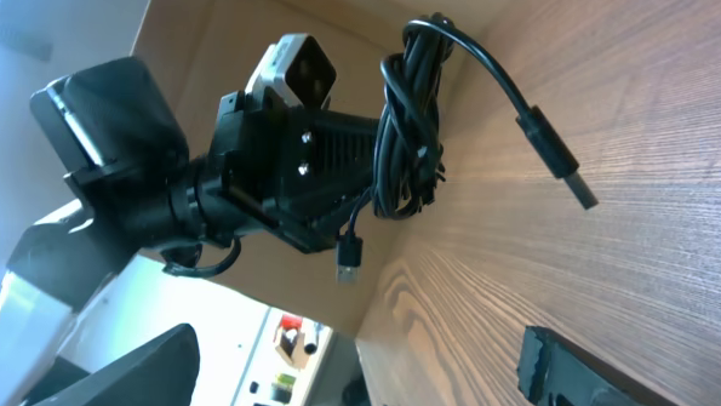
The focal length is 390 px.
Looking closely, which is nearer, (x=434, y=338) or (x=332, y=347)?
(x=434, y=338)

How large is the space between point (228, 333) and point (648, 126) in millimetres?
2409

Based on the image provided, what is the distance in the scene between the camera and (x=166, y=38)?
91.6cm

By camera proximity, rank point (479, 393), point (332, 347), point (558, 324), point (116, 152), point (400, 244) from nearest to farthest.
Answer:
point (116, 152) → point (558, 324) → point (479, 393) → point (400, 244) → point (332, 347)

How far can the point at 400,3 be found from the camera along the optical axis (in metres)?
0.908

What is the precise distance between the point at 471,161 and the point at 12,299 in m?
0.577

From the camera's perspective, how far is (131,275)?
226.2 centimetres

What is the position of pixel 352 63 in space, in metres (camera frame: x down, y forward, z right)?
(-0.328, 0.923, -0.019)

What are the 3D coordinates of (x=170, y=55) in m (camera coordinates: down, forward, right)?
(-0.347, 0.919, -0.445)

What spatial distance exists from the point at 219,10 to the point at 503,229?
2.716 ft

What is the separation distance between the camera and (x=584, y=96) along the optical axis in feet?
1.307

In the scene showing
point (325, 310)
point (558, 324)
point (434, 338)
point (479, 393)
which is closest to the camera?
point (558, 324)

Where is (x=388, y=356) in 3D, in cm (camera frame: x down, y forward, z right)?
(26.6, 68.0, 4.9)

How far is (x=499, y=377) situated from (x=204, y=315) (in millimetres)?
2265

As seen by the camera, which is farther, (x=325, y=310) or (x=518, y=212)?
(x=325, y=310)

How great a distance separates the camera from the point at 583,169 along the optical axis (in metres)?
0.358

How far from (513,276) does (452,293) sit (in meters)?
0.139

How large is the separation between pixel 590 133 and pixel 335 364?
208.6 cm

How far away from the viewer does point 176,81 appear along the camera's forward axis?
36.29 inches

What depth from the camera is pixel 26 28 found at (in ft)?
6.518

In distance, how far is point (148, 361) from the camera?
7.4 cm

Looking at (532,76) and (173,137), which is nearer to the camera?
(173,137)

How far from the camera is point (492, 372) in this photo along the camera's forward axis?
0.377 m
